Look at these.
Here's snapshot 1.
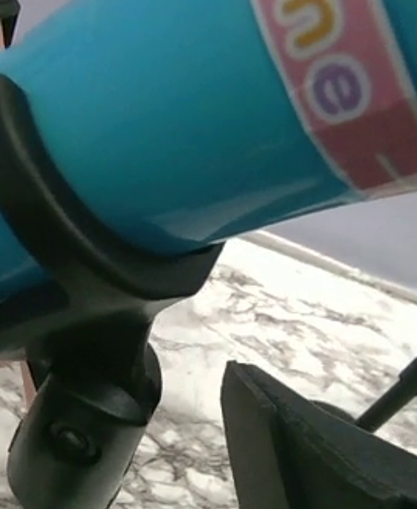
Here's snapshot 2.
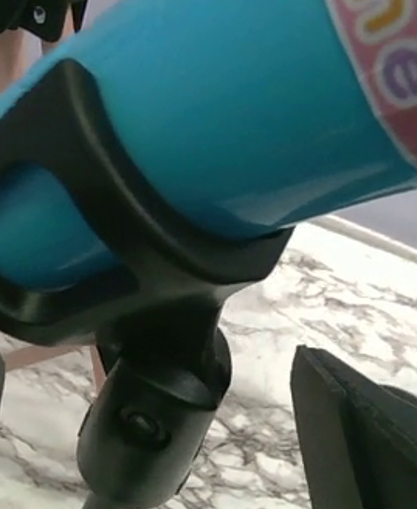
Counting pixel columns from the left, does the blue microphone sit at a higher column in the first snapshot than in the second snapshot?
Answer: No.
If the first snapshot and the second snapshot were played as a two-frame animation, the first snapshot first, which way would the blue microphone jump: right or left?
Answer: Right.
